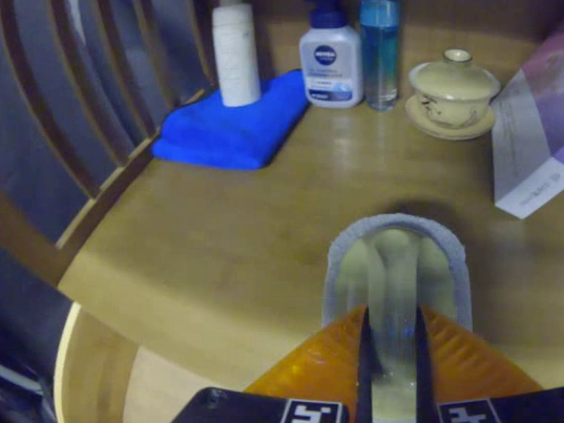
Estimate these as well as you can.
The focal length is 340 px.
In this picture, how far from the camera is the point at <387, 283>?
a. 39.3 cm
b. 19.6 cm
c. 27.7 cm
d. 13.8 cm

d. 13.8 cm

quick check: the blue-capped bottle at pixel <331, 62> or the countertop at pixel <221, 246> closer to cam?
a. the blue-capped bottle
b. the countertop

b. the countertop

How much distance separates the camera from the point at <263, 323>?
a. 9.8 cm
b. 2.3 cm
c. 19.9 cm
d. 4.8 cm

c. 19.9 cm

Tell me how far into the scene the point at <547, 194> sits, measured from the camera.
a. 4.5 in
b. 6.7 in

b. 6.7 in

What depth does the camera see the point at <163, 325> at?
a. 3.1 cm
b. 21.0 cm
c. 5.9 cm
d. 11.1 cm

b. 21.0 cm

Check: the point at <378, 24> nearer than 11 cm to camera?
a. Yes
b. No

b. No

